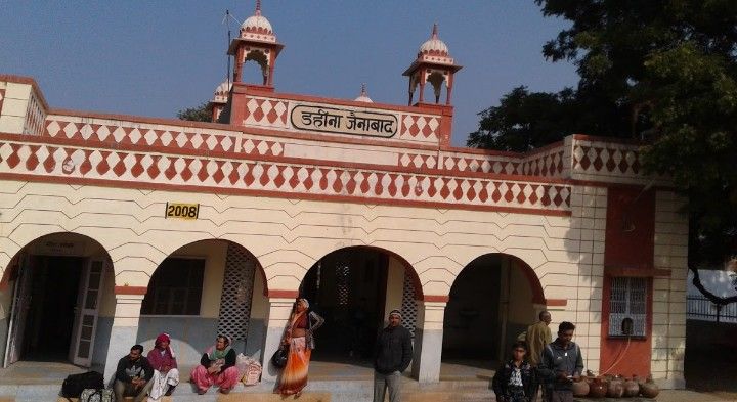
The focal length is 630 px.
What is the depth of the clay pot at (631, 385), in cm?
955.5
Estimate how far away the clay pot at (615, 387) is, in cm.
943.0
